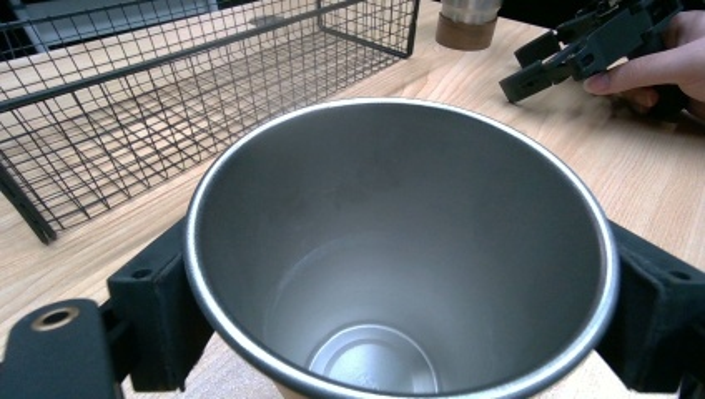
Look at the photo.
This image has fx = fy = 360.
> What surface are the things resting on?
A light wood-grain tabletop
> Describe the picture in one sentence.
A gripper holds an empty metal cup over a wooden table, with a black wire basket, another cup and a hand holding a black device behind it.
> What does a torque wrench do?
It tightens a bolt or nut to a specific torque.
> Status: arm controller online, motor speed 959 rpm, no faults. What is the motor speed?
959 rpm
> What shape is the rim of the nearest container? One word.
Round
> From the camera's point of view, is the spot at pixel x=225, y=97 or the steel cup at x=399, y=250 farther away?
spot at pixel x=225, y=97
